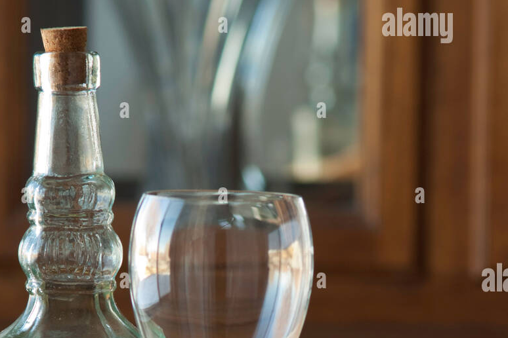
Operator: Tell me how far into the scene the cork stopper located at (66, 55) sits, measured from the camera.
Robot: I'd estimate 34.4 inches.
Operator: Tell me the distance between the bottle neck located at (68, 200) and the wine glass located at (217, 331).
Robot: 7.4 inches or so.
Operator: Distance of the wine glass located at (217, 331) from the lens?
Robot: 28.5 inches.
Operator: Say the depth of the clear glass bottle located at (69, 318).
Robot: Maybe 35.2 inches.
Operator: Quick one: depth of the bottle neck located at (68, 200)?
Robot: 34.8 inches.
